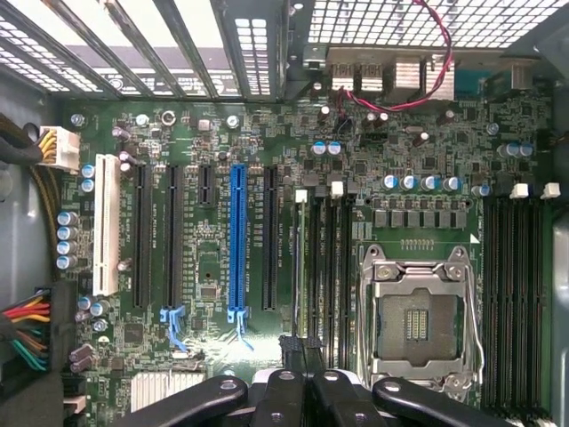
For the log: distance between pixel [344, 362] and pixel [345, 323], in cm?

2.5 centimetres

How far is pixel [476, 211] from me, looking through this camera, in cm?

22.9 centimetres

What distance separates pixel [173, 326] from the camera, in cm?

21.2 centimetres

